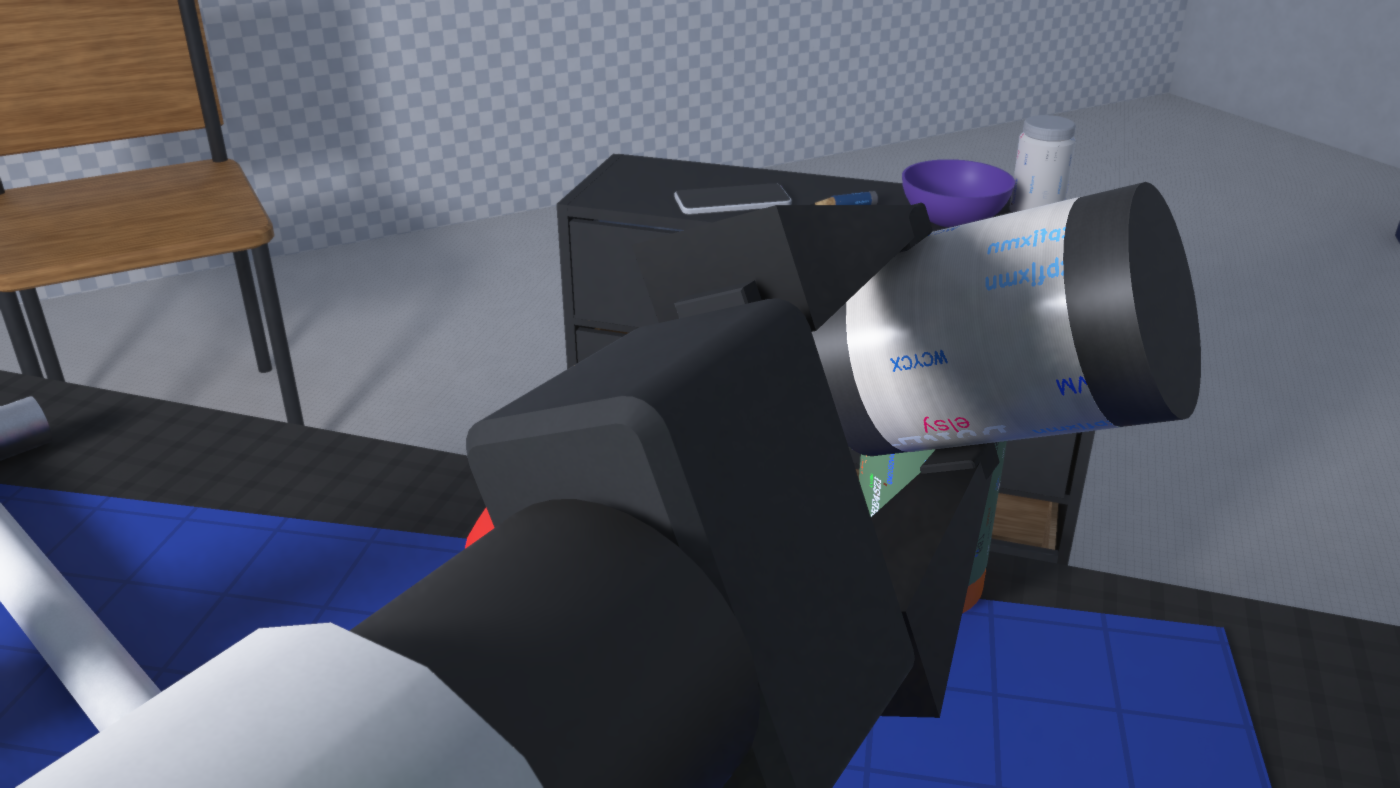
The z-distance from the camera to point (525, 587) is 16.5 centimeters.
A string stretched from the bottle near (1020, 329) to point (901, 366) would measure 3.3 centimeters.
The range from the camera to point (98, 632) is 47.0 centimeters.
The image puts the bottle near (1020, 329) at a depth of 27.7 centimeters.
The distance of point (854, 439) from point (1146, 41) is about 423.4 centimeters.
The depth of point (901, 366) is 29.6 centimeters.
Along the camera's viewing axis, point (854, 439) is 31.8 centimeters out.
